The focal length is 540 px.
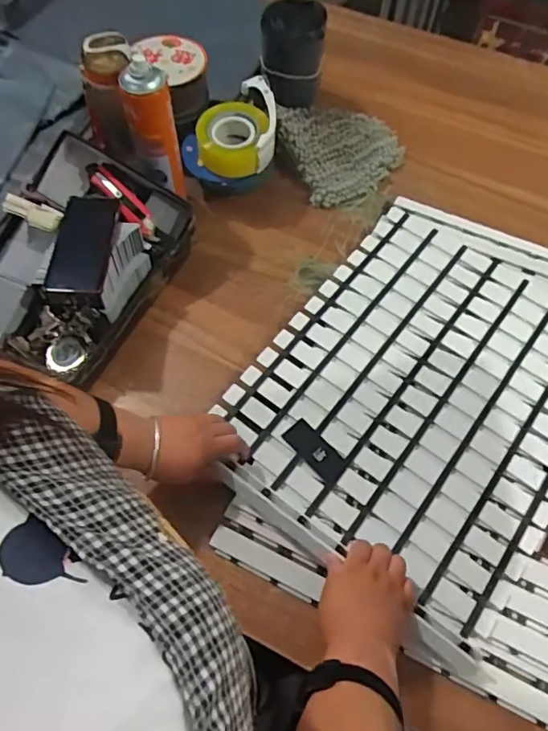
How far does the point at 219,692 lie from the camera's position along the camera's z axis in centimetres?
25.4

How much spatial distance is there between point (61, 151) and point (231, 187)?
0.931ft

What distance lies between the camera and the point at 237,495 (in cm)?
68.9

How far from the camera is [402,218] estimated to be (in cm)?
93.0

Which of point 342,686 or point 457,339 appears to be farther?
point 457,339

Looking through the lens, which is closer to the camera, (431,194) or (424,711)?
(424,711)

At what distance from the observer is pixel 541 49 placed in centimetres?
187.8

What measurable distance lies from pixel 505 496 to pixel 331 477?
0.226 metres

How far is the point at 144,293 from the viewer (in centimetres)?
83.1

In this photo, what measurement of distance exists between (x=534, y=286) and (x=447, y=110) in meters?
0.493

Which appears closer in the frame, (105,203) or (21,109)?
(105,203)

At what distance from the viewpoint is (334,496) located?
27.18 inches

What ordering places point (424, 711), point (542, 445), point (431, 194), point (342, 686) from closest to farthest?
point (342, 686) < point (424, 711) < point (542, 445) < point (431, 194)

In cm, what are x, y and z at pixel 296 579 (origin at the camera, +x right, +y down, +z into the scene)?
(2.7, 26.2, 65.8)

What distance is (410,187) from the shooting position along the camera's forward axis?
39.69 inches

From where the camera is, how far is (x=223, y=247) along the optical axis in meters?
0.926

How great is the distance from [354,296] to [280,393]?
0.210 m

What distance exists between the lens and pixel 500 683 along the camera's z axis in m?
0.610

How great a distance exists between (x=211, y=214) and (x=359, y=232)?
26.7cm

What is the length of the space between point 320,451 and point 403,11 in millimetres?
1338

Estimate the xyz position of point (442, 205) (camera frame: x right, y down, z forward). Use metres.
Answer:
(0.309, -0.294, 0.987)

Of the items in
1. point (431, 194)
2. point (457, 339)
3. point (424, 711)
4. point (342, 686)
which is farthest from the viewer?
point (431, 194)

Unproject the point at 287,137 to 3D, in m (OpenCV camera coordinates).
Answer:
(0.025, -0.422, 0.998)
